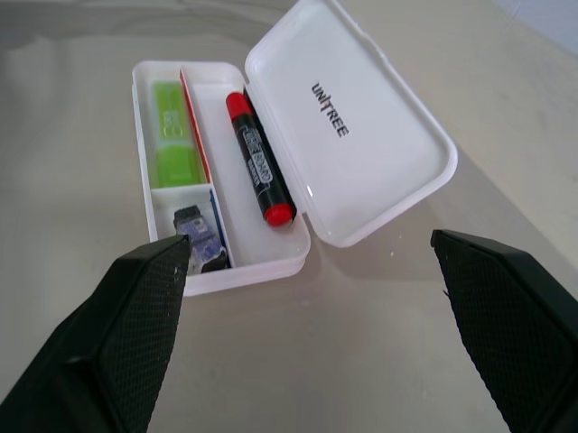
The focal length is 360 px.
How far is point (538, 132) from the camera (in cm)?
36.6
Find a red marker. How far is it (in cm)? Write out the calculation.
Location: (259, 172)
Endpoints: (246, 164), (272, 153)
Size in pixels = √((272 − 246)² + (164 − 153)²) = 28 px
Physical size ≈ 1.9 cm
Depth = focal length × physical size / size in pixels = 360 × 1.9 / 28 = 24.4 cm
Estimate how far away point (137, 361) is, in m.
0.066
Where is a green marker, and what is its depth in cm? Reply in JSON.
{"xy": [172, 126], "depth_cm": 24.9}
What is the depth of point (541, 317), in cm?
6.1
